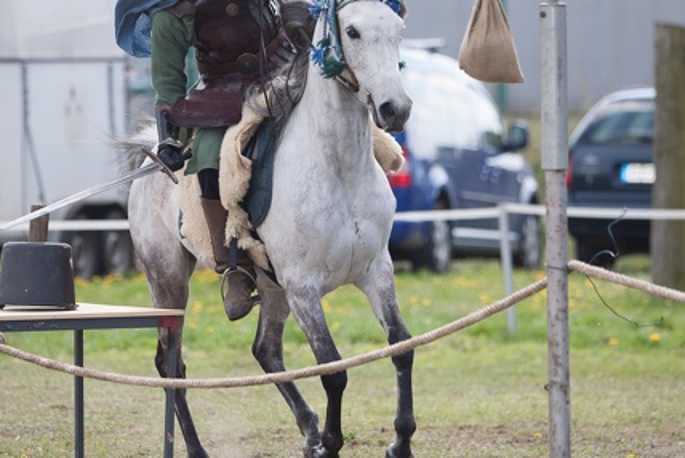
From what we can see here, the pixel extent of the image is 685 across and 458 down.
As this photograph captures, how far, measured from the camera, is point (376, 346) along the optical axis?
26935 millimetres

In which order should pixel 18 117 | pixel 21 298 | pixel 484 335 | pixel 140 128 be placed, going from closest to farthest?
pixel 21 298 < pixel 140 128 < pixel 484 335 < pixel 18 117

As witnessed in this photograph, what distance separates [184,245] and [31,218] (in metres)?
1.18

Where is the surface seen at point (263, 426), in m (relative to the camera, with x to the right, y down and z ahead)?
(-0.47, 1.18, 20.12)

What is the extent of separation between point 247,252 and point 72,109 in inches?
802

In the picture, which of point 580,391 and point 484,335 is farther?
point 484,335

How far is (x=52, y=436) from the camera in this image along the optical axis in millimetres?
19495

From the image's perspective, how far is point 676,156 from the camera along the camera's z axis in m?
30.4

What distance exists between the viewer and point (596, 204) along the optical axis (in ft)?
123

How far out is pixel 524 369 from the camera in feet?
82.1

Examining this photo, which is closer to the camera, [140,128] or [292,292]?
[292,292]

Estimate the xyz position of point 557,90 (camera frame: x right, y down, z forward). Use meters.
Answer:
(0.73, -0.47, 11.46)

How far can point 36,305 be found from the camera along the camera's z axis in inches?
600

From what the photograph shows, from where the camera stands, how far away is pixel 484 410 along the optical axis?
21.0 m

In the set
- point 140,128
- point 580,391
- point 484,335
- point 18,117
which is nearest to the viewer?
point 140,128

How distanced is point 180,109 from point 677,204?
14692mm

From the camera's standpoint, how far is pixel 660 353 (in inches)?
1046

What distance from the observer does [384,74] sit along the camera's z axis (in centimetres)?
1417

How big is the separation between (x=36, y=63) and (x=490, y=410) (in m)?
15.3

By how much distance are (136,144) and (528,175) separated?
23.5 metres

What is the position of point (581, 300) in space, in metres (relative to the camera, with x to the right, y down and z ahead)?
(2.24, 0.67, 31.59)

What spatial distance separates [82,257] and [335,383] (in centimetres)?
2144

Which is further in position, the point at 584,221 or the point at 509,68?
the point at 584,221
